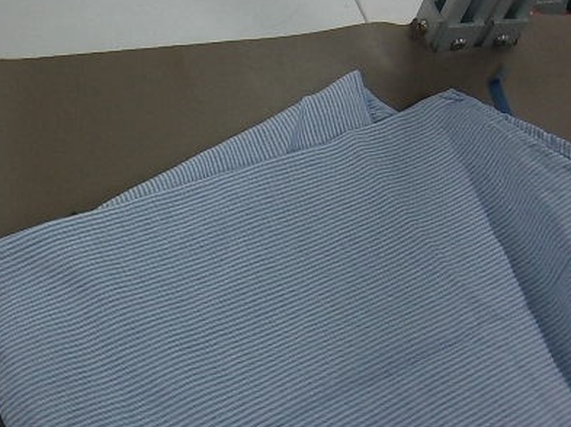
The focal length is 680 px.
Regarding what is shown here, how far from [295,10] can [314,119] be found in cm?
25.0

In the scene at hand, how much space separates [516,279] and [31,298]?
257 millimetres

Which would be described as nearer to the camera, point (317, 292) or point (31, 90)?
point (317, 292)

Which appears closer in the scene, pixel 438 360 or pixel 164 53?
pixel 438 360

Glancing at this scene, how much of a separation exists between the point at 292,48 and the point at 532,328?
0.736 ft

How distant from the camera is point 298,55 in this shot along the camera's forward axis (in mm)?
446

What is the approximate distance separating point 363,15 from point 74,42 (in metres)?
0.266

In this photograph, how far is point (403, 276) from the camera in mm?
369

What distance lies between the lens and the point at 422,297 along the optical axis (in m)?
0.364

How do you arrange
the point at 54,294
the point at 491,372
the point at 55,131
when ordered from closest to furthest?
the point at 54,294
the point at 491,372
the point at 55,131

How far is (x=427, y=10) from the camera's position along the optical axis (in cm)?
45.6

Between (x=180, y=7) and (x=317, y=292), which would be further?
(x=180, y=7)

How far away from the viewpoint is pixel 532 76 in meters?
0.474

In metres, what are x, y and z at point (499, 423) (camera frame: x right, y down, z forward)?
(0.102, 0.101, 0.333)

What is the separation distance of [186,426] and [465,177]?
0.725 feet

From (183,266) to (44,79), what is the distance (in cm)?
15.0

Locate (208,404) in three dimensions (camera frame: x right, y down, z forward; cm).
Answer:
(-3.6, 8.8, 30.9)

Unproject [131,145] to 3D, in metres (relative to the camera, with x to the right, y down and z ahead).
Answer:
(-0.088, -0.039, 0.383)

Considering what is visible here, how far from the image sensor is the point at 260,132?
0.404 meters

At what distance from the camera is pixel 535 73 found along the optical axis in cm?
47.7

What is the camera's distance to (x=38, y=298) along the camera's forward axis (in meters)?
0.322

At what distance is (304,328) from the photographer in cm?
34.1

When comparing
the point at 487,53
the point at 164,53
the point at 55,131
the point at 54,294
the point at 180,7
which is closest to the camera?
the point at 54,294
